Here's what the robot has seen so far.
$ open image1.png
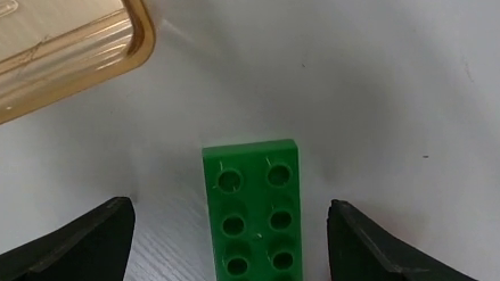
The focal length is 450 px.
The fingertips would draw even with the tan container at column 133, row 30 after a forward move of 3.6 centimeters.
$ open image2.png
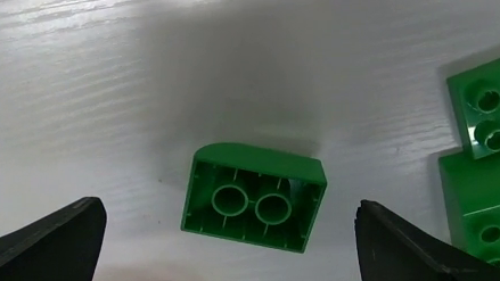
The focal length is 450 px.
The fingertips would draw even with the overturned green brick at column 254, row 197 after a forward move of 1.1 centimeters.
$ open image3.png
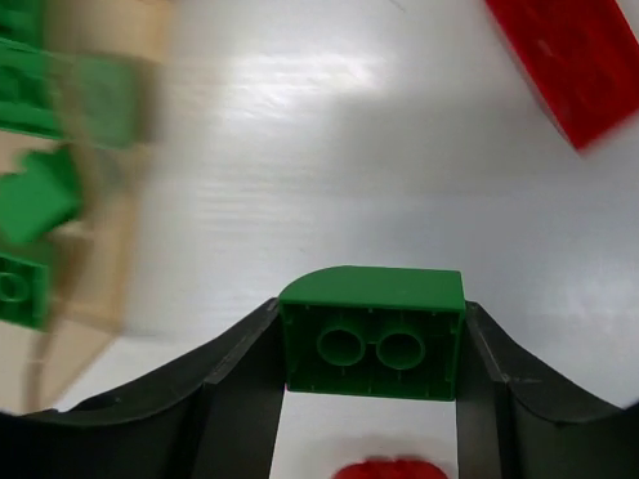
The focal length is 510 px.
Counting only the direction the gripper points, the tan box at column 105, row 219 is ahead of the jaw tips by 6.5 centimeters.
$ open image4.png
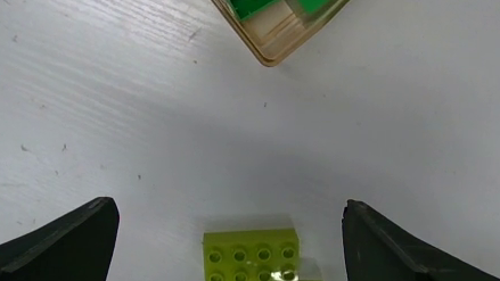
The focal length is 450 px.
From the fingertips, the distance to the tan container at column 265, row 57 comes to 9.9 centimeters.
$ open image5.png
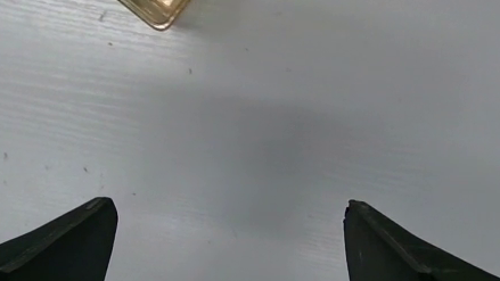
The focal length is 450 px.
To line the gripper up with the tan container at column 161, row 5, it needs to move 4.3 centimeters to the left.
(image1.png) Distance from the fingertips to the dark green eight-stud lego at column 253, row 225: 1.2 centimeters.
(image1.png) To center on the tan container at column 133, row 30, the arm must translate left.
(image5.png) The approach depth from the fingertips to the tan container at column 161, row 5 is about 16.3 centimeters.
